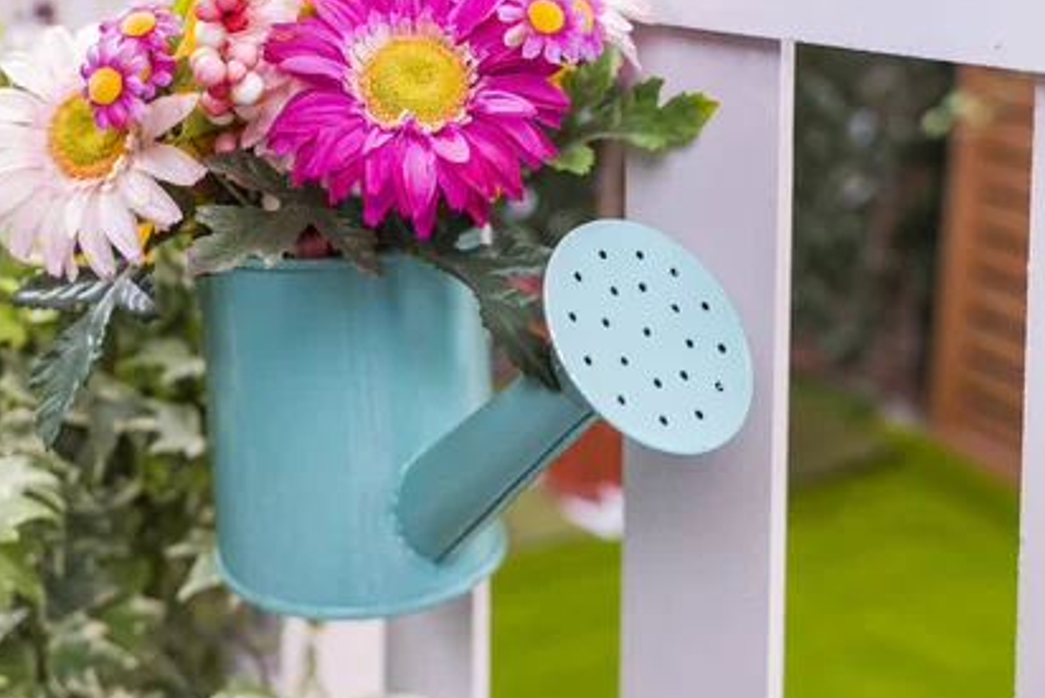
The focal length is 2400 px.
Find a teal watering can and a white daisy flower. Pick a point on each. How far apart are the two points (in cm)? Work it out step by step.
Teal watering can: pixel (424, 414), depth ≈ 85.2 cm
White daisy flower: pixel (72, 163), depth ≈ 79.2 cm
Difference in the image plane ≈ 14.6 cm
Depth difference = 85.2 - 79.2 = 6.0 cm
Distance = sqrt(difference in the image plane^2 + depth difference^2) = sqrt(14.6^2 + 6.0^2) = 15.8 cm
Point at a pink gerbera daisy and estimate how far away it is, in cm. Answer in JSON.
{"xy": [412, 95], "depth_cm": 74.9}
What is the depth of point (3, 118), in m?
0.80
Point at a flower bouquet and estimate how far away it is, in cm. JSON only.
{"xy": [320, 107], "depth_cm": 75.3}
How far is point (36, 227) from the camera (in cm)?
79.9
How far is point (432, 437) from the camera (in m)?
0.85
